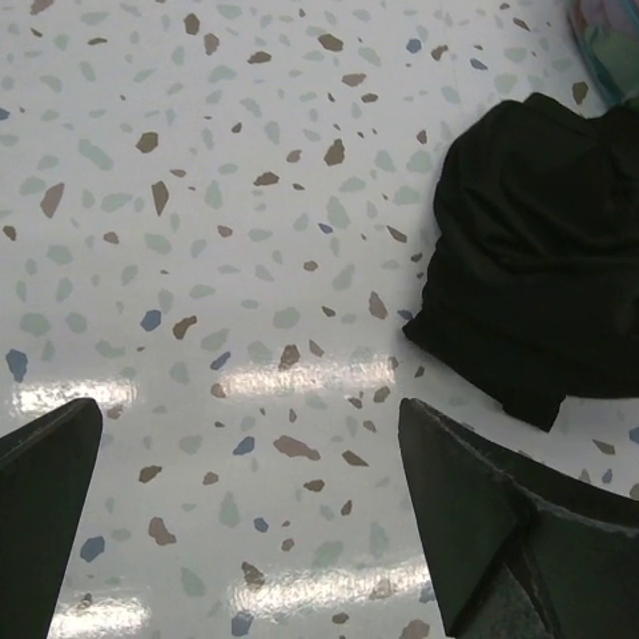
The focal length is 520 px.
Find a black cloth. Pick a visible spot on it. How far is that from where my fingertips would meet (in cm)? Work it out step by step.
Where the fingertips would meet: at (247, 409), depth ~ 14.8 cm
Black cloth: at (553, 300), depth ~ 31.0 cm
Ahead = object depth - fingertip depth = 31.0 - 14.8 = 16.2 cm
Right of the fingertips ~ 17.5 cm
Down from the fingertips ~ -3.9 cm
Straight-line distance = sqrt(ahead**2 + right**2 + down**2) = sqrt(16.2**2 + 17.5**2 + (-3.9)**2) = 24.2 cm
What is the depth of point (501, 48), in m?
0.440
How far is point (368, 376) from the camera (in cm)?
35.6
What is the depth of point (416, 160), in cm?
40.3
